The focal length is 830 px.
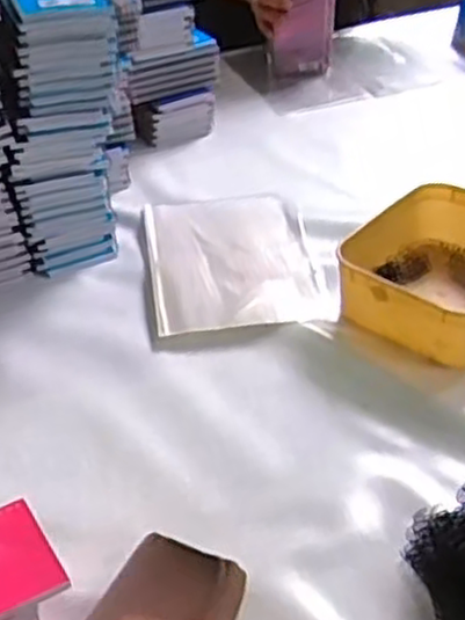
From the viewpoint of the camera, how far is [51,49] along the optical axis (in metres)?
0.75

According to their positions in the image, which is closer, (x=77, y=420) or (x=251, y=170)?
(x=77, y=420)

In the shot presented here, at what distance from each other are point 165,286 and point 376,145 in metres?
0.48

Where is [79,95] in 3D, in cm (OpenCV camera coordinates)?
(-14.8, -20.7, 79.7)

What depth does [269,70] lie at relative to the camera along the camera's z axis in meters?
1.38

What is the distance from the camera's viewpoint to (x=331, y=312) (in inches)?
32.12

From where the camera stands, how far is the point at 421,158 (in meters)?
1.17

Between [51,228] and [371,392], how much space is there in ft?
1.27

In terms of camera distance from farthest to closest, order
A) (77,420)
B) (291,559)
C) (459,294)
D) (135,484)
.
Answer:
(459,294)
(77,420)
(135,484)
(291,559)

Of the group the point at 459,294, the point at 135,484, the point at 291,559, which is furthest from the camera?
the point at 459,294

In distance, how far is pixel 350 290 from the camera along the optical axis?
786 millimetres

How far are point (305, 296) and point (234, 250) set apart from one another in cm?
11.3

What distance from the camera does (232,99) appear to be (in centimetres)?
127.9

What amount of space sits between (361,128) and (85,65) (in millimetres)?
562

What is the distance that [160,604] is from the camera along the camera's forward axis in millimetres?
531

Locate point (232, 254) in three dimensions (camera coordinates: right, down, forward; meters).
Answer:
(0.000, -0.061, 0.906)

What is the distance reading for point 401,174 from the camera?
1136 mm

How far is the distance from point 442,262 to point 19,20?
483mm

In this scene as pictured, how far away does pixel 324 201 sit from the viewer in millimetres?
1046

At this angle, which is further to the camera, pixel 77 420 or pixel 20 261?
pixel 20 261

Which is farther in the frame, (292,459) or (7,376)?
(7,376)

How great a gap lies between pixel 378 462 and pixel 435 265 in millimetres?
288

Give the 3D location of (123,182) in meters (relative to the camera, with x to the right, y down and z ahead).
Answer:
(-0.139, -0.162, 1.054)
